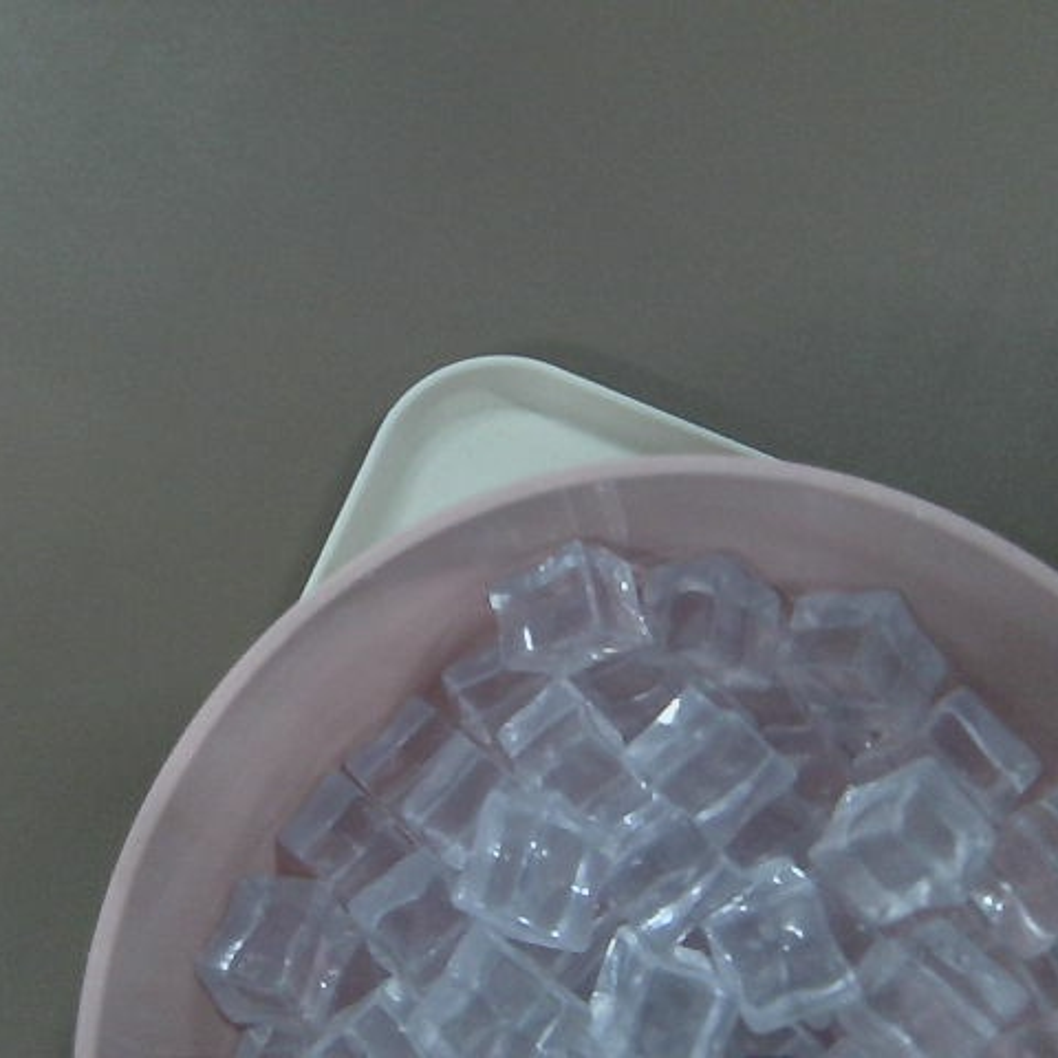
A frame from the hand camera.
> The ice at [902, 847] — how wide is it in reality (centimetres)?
3.1 cm.
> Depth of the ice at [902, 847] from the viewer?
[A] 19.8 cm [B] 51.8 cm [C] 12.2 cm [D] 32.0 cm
[A]
